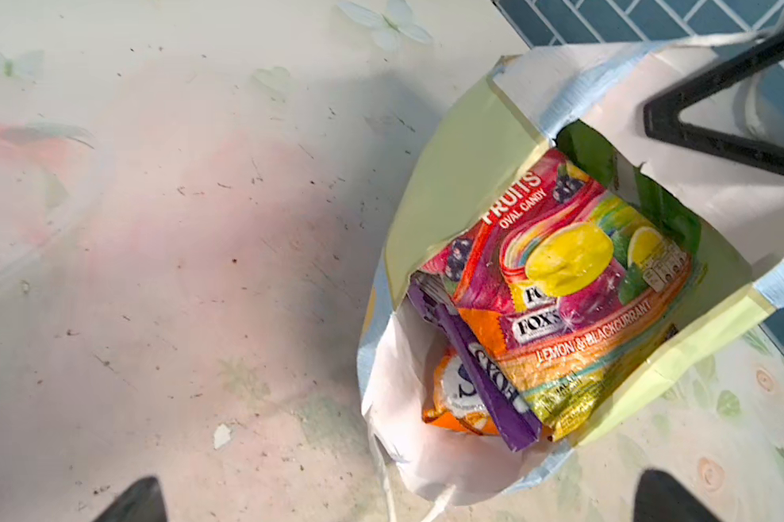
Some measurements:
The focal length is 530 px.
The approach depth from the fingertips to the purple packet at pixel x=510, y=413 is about 4.6 inches.
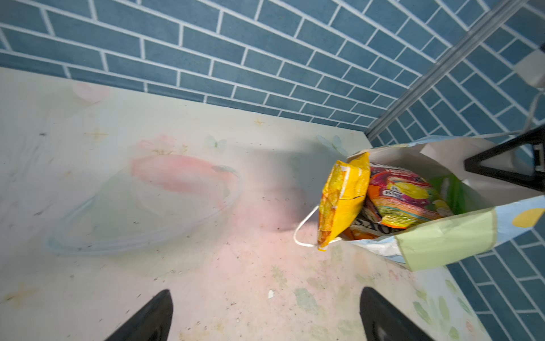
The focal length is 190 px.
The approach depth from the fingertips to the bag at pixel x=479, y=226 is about 3.9 inches.
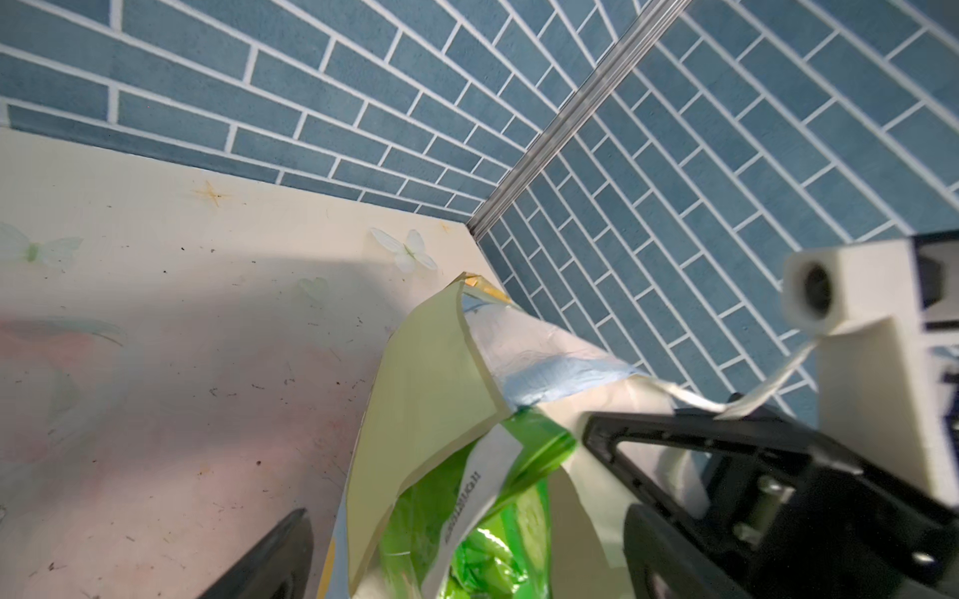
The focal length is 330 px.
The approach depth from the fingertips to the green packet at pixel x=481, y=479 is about 0.6 inches.
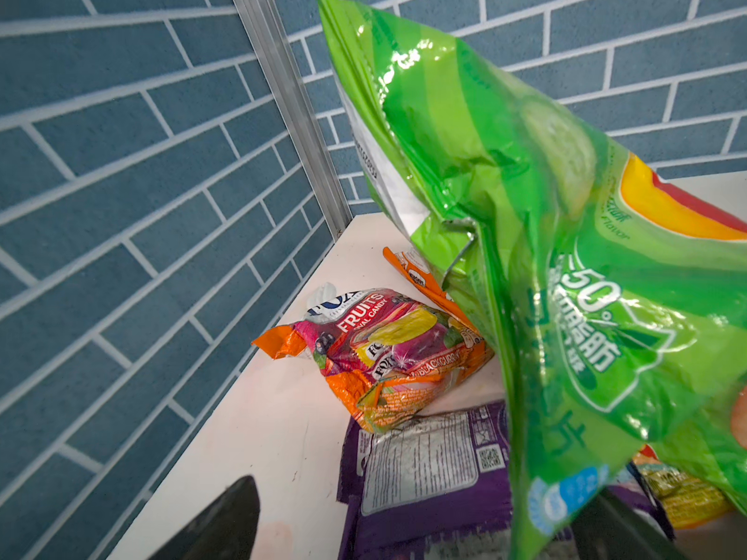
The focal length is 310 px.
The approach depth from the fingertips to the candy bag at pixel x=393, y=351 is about 4.1 inches.
